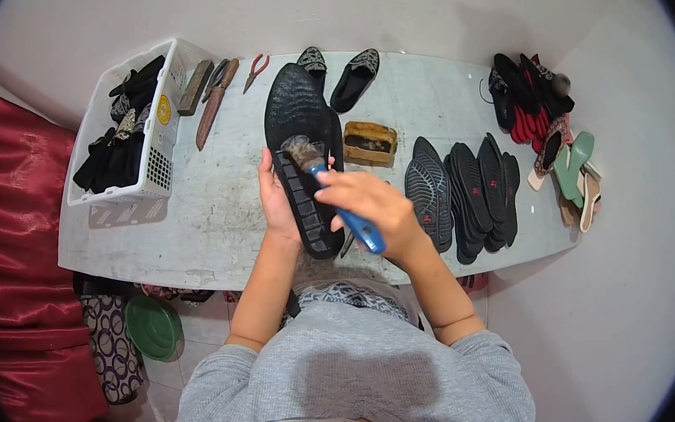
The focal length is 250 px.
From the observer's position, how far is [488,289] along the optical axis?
1257 mm

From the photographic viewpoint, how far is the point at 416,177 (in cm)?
57.6

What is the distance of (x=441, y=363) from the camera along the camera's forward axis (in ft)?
0.683

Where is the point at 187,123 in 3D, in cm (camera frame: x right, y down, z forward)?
(-42.9, -24.8, 59.5)

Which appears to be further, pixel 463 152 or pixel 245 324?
pixel 463 152

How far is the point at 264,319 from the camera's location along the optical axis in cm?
32.0

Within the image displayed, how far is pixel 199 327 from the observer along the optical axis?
3.786 ft

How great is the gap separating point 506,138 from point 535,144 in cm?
12.1

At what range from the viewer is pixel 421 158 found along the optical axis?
0.585 meters

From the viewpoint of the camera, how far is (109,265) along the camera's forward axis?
1.631ft

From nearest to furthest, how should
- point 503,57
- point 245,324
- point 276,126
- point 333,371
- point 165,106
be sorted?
point 333,371 → point 276,126 → point 245,324 → point 165,106 → point 503,57

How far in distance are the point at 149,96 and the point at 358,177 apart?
0.692m

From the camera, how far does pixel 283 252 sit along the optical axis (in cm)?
30.6

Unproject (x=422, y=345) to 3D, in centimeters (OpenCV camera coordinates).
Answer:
(9.2, 14.4, 23.1)

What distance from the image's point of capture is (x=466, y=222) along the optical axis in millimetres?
528

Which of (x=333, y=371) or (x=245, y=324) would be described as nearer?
(x=333, y=371)

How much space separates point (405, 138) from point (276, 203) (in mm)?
451

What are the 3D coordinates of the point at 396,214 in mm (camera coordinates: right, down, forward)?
(53, 4, 221)

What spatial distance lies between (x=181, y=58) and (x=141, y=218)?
0.508 m

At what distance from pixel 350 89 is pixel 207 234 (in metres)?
0.518

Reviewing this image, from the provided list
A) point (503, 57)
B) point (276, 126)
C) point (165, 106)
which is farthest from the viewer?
point (503, 57)

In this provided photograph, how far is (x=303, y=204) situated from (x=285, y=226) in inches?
1.35

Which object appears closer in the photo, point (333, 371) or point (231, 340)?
point (333, 371)
